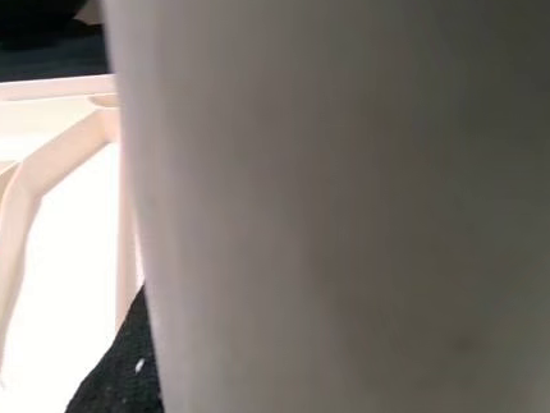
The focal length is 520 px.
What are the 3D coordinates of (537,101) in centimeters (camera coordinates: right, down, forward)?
(2.2, -0.9, 4.3)

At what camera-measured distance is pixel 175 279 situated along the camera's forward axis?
60 mm

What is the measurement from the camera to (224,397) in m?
0.06

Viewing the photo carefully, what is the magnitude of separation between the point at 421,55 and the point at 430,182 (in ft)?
0.04

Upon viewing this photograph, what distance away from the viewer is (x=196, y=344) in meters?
0.06

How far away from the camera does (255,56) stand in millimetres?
45

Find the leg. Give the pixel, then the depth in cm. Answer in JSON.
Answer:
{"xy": [351, 225], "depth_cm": 4.9}

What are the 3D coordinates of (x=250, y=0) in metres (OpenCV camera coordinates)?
(-0.002, -0.017, 0.044)

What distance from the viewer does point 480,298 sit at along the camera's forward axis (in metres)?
0.05

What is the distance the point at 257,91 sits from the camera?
1.83 inches

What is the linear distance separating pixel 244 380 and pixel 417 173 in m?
0.03

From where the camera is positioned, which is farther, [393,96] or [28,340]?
[28,340]

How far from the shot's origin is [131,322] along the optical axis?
0.246 feet

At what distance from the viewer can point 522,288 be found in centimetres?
5.1

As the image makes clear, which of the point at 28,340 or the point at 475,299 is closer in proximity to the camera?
the point at 475,299

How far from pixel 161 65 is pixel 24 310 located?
21.3 centimetres
